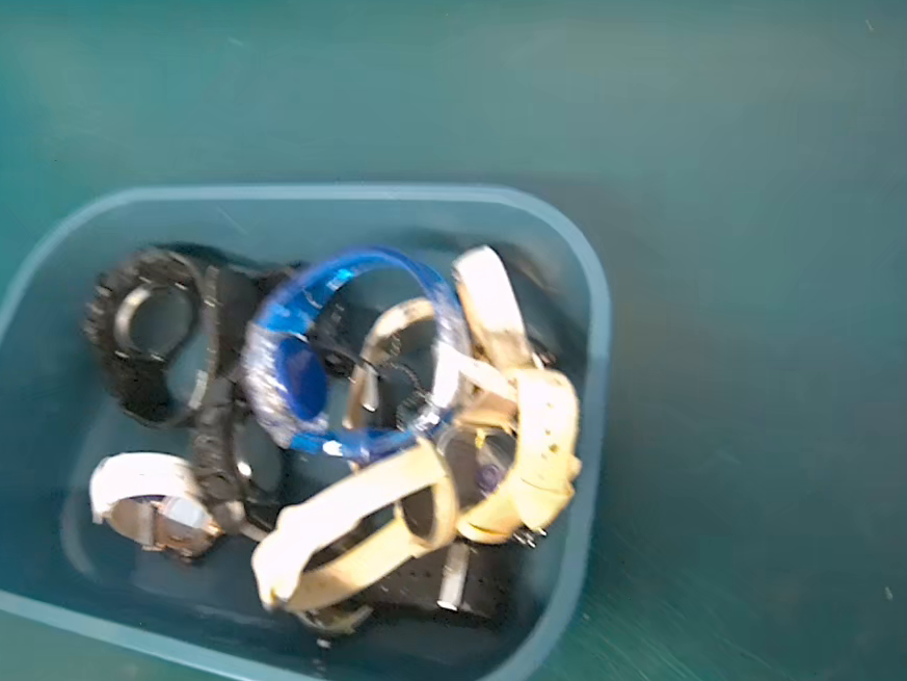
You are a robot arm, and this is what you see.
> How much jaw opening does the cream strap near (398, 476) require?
1.4 inches
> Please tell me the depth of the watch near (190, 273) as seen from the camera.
11.5 inches
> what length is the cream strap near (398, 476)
2.9 inches
